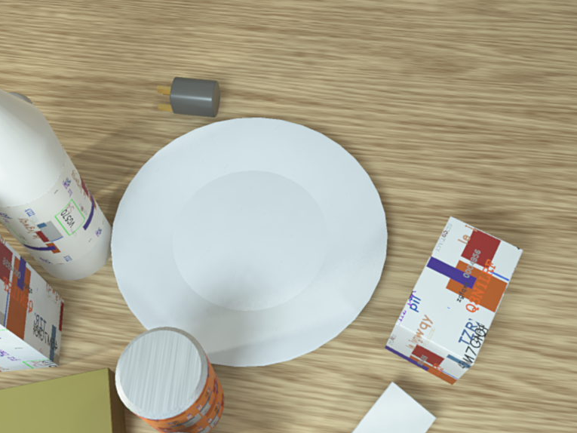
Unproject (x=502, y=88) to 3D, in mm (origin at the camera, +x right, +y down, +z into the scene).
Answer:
(245, -146, 701)

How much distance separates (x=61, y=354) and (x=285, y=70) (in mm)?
393

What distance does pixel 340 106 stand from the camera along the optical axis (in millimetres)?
692

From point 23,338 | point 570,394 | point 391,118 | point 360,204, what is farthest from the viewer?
point 391,118

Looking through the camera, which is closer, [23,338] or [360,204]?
[23,338]

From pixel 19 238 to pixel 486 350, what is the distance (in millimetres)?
425

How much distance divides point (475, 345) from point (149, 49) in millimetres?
504

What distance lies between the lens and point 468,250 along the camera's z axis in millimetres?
525

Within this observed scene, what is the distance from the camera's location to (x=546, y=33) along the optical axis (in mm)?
739

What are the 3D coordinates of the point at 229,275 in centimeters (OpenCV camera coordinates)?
(-5.7, 5.7, 59.5)

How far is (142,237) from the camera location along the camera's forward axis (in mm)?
605

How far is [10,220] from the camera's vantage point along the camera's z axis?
487 millimetres

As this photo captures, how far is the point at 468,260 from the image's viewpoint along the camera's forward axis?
20.51 inches

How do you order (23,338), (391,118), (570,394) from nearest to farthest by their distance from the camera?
1. (23,338)
2. (570,394)
3. (391,118)

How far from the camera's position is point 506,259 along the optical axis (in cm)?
52.1

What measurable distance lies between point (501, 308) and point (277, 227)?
0.23 meters

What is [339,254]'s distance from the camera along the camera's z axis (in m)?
0.60

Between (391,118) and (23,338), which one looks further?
(391,118)

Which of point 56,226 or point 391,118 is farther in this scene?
point 391,118

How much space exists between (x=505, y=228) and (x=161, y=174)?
35.5 centimetres

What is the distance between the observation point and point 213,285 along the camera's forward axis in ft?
1.94

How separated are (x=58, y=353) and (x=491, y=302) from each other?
0.39m

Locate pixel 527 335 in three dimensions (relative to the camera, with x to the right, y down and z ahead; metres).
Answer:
(0.221, 0.110, 0.568)
